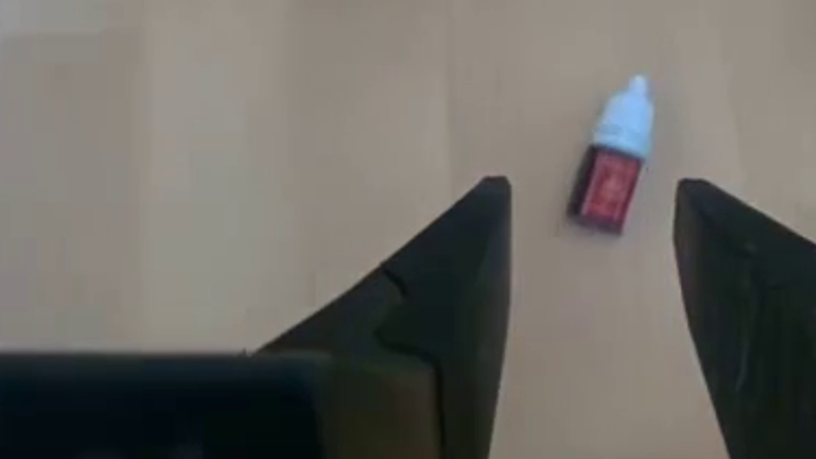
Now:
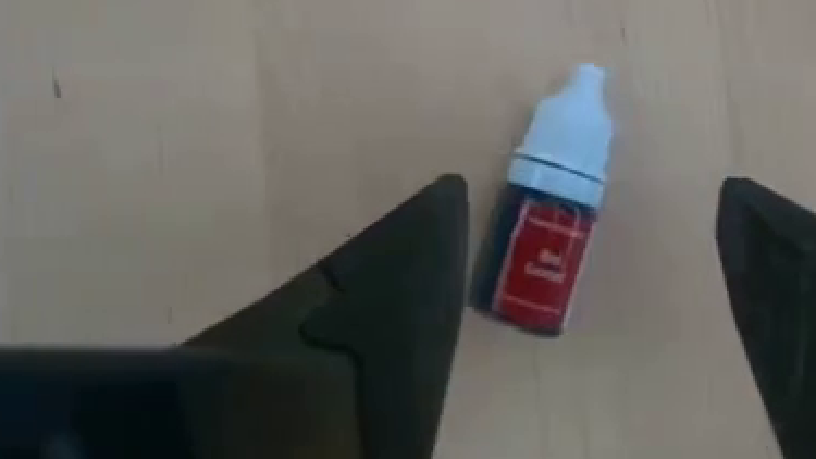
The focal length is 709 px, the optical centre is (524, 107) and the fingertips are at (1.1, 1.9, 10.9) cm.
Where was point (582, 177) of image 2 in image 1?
[635, 140]
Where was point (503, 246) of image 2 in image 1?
[588, 178]
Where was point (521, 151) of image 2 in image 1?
[598, 126]
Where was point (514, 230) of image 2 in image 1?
[594, 169]
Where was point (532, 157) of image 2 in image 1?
[604, 128]
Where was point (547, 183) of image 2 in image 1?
[614, 144]
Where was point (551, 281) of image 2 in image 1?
[616, 199]
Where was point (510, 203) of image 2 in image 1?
[590, 155]
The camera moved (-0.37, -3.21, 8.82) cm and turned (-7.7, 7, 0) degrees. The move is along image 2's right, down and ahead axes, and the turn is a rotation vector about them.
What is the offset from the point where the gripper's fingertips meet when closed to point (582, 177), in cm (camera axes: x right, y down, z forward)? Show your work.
In image 1: (635, 140)
Lens distortion: small
Without the rotation = (635, 140) rotated by (7.7, -7, 0) degrees = (548, 45)
Parallax in y = 45 − 177 = -132 px
Pixels from centre = 45 − 107 = -62 px
Depth = (focal length × move down − pixels from centre × move ahead) ÷ parallax = (709 × (-3.21) − (-62) × 8.82) ÷ (-132) = (-2275.89 − (-546.84)) ÷ (-132) = -1729.05 ÷ (-132) = 13.1 cm
Right of the camera = (x − centre x) × depth ÷ focal length = (582 − 524) × 13.1 ÷ 709 = 1.1 cm
Down from the camera = (y − centre y) × depth ÷ focal length = (177 − 107) × 13.1 ÷ 709 = 1.3 cm
Offset = (right, down, depth) − fingertips = (1.1, 1.3, 13.1) − (1.1, 1.9, 10.9) = (0.0, -0.6, 2.2) cm
Would the fingertips close on that exact spot? no
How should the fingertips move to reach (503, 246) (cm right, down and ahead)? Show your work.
In image 1: (588, 178)
Lens distortion: small
Without the rotation = (588, 178) rotated by (7.7, -7, 0) degrees = (501, 82)
Parallax in y = 82 − 246 = -164 px
Pixels from centre = 82 − 107 = -25 px
Depth = (focal length × move down − pixels from centre × move ahead) ÷ parallax = (709 × (-3.21) − (-25) × 8.82) ÷ (-164) = (-2275.89 − (-220.5)) ÷ (-164) = -2055.39 ÷ (-164) = 12.5 cm
Right of the camera = (x − centre x) × depth ÷ focal length = (503 − 524) × 12.5 ÷ 709 = -0.4 cm
Down from the camera = (y − centre y) × depth ÷ focal length = (246 − 107) × 12.5 ÷ 709 = 2.5 cm
Offset = (right, down, depth) − fingertips = (-0.4, 2.5, 12.5) − (1.1, 1.9, 10.9) = (-1.5, 0.6, 1.6) cm
Would the fingertips close on that exact spot? maybe
